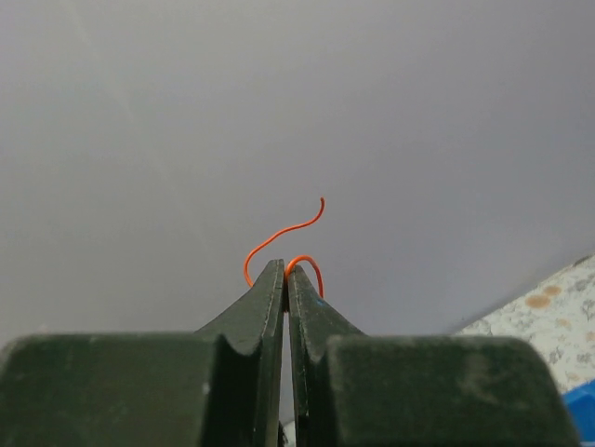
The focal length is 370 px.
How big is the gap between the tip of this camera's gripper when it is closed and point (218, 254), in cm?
44.8

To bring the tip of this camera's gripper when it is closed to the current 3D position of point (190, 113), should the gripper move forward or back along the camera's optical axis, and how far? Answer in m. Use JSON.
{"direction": "forward", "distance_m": 0.374}

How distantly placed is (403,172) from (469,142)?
0.430 feet

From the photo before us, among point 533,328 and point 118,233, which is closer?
point 118,233

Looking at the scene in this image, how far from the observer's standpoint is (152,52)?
0.495 metres

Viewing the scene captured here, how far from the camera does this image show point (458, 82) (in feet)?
1.946

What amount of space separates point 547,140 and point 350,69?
1.299ft

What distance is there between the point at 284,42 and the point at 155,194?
0.291 m

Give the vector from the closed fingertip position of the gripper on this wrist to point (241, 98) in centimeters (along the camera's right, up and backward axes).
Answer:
(-7.0, 20.6, -38.4)

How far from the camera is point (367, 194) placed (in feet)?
1.999

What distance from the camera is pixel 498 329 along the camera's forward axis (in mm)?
669

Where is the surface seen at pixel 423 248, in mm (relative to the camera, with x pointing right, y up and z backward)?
(240, -38, -656)

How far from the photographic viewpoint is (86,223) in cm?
53.0

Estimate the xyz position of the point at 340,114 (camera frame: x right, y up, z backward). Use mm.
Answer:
(79, 176, -568)

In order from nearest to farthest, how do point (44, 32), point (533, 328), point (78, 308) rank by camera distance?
point (44, 32) → point (78, 308) → point (533, 328)

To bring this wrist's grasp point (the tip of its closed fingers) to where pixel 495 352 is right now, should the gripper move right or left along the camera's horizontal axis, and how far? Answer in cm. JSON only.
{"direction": "right", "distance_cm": 2.0}

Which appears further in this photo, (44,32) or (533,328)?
(533,328)

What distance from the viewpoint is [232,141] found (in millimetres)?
545

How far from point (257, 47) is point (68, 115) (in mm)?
278

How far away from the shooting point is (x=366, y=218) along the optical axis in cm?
61.9

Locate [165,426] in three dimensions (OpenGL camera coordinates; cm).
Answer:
(-1.0, -1.6, -2.9)

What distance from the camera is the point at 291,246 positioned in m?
0.603

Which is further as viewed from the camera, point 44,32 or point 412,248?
point 412,248

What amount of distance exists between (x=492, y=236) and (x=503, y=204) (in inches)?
2.43

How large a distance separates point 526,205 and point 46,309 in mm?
844

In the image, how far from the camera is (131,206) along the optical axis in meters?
0.538

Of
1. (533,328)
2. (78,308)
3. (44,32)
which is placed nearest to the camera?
(44,32)
